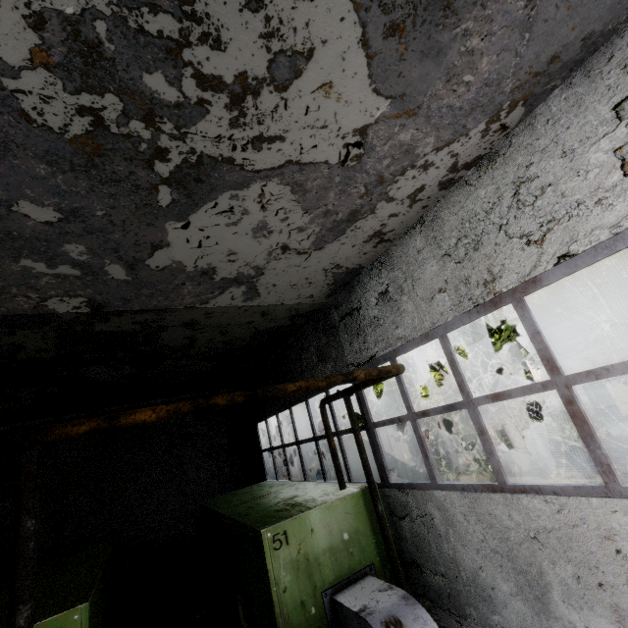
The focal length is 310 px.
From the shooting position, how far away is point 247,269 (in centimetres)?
550

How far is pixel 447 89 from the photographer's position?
325 cm

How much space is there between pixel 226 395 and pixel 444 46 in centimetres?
375

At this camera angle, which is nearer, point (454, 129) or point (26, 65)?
point (26, 65)

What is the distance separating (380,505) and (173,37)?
5777 millimetres

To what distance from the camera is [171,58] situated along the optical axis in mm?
2408

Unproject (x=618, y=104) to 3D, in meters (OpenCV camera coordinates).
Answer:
(3.06, -2.10, 3.15)

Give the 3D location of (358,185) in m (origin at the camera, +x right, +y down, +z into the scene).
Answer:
(0.60, -1.73, 4.25)

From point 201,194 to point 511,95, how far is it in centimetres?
370

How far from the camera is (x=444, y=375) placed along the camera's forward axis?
1098cm

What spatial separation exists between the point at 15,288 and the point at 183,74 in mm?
4010

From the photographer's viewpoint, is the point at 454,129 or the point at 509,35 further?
the point at 454,129

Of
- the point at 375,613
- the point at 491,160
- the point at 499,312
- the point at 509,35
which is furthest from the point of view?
the point at 499,312

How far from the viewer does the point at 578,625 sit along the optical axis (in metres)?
3.68

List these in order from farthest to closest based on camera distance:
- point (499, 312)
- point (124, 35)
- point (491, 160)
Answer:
point (499, 312), point (491, 160), point (124, 35)

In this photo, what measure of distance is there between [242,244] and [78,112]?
2.46 meters

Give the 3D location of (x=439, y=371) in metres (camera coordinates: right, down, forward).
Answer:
(4.39, 2.01, 11.01)

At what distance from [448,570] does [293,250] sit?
5931 millimetres

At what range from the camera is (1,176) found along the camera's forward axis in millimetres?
2912

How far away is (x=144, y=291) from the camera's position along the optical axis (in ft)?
17.5

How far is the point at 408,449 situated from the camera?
17.7 metres

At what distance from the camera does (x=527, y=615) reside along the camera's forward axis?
164 inches

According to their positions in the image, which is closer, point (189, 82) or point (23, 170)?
point (189, 82)
